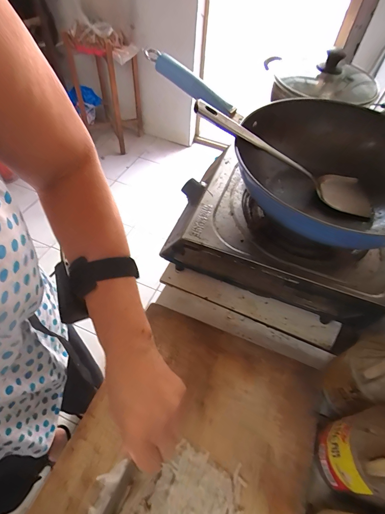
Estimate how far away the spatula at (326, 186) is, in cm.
42.1
